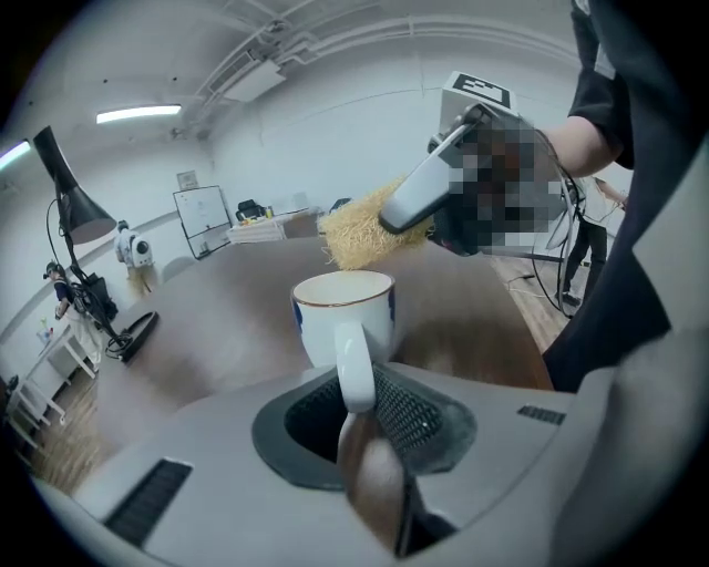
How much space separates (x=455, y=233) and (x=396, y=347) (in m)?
0.136

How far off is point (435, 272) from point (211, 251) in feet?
14.810

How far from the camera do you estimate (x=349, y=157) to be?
2001 millimetres

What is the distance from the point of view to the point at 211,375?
0.521ft

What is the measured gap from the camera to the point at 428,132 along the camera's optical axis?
5.039 feet

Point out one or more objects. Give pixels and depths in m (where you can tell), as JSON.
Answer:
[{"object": "yellow fibre scrubber", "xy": [360, 235], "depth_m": 0.116}, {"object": "white cup", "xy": [343, 315]}]

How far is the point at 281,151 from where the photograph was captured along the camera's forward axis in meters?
2.202

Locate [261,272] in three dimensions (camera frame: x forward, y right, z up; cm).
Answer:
(43.0, -26.3, 2.3)

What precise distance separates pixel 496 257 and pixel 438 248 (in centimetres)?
227.8

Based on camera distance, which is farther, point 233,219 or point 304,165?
point 233,219

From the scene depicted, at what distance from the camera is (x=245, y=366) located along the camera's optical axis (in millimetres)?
175

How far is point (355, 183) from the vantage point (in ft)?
7.116

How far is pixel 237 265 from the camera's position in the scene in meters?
0.531

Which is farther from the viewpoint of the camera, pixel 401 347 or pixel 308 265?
pixel 308 265

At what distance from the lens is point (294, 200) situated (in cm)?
209.3

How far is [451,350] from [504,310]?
117 mm

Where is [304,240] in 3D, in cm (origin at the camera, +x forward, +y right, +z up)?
(64.2, -20.8, 16.1)

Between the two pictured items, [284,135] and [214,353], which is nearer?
[214,353]
